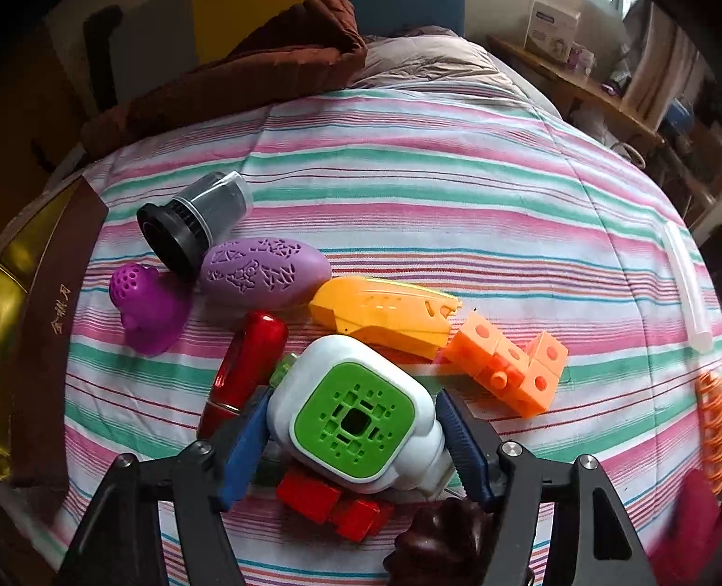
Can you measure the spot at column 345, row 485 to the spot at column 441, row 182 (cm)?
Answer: 20.4
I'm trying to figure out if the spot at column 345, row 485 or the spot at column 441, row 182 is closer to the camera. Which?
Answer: spot at column 345, row 485
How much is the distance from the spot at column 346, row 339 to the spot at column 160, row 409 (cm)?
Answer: 12.0
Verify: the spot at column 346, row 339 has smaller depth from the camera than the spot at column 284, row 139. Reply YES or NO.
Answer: YES
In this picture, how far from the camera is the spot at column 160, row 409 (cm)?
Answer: 12.2
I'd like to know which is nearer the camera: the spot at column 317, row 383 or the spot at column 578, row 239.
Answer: spot at column 317, row 383
